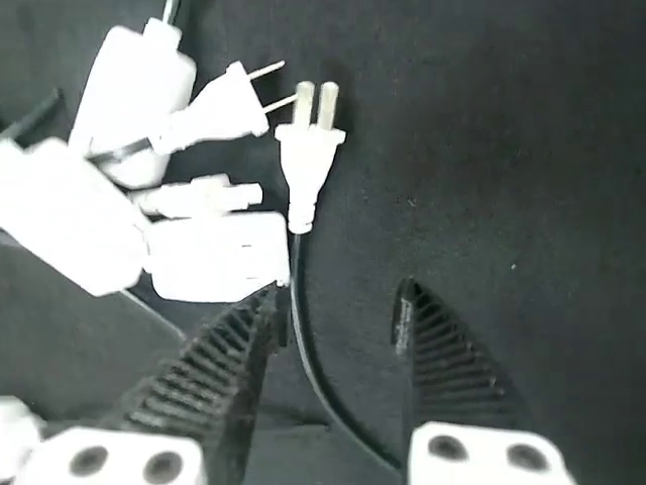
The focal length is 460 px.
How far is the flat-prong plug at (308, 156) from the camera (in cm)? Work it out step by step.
Actual size ≈ 1.9 cm
Endpoints: (280, 161), (335, 153)
Size in the image = √((335 - 280)² + (161 - 153)²) = 56 px
Distance from the camera = focal length · actual size / size in the image = 460 · 1.9 / 56 = 15.6 cm
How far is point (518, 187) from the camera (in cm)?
16.1
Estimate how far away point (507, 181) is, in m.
0.161
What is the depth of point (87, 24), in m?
0.171
